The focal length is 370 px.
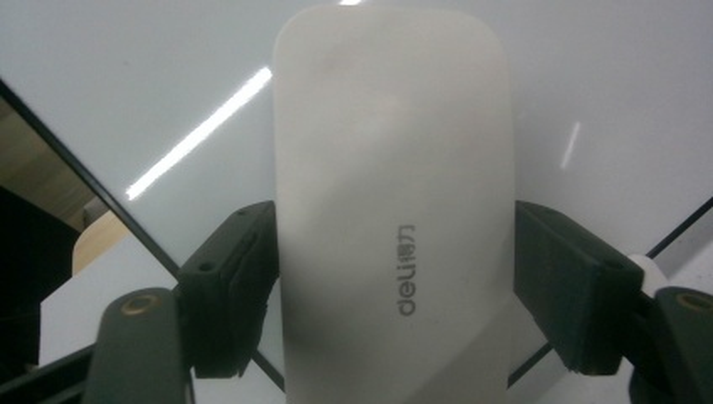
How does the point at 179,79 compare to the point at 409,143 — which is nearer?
the point at 409,143

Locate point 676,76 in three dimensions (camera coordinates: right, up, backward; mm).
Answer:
(112, 44, -127)

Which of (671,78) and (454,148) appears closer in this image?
(454,148)

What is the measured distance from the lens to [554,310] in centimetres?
7.6

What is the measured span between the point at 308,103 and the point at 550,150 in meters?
0.084

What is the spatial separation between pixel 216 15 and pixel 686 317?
12.7 centimetres

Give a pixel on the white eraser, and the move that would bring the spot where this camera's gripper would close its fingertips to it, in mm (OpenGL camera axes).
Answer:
(396, 209), offset (-1, 6, 29)

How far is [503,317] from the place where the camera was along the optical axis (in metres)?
0.087

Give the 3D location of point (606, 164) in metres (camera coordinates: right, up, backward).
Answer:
(0.086, 0.013, -0.126)

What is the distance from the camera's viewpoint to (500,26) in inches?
4.50

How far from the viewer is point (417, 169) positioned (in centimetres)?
8.4

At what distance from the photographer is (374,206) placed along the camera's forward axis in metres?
0.084

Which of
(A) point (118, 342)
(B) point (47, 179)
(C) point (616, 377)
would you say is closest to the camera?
(A) point (118, 342)

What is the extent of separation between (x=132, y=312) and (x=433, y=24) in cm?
8.6

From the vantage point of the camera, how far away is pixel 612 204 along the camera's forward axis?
5.07 inches

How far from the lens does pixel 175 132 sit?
10.7 cm

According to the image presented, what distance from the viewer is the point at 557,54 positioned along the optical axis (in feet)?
0.382

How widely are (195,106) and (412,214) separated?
0.235ft
